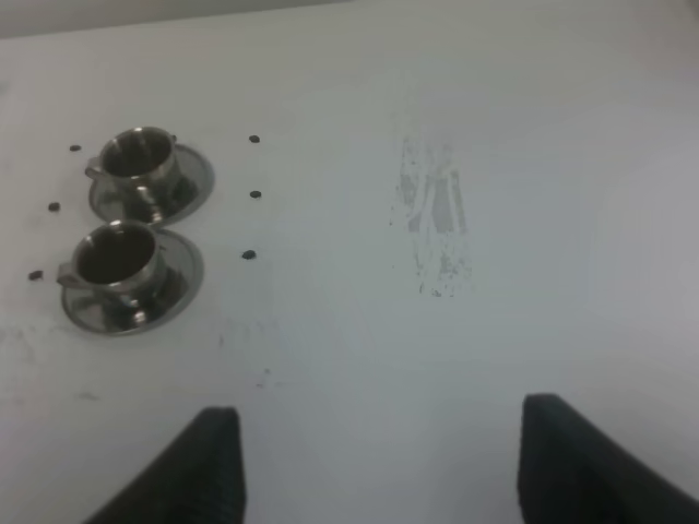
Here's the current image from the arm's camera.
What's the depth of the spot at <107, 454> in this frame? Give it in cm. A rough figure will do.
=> 10 cm
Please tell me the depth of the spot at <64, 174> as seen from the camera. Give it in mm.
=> 562 mm
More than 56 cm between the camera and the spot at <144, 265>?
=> no
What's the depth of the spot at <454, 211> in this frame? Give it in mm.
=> 492 mm
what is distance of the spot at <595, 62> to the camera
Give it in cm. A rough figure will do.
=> 59 cm
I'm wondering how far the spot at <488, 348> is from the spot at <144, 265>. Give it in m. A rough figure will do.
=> 0.23 m
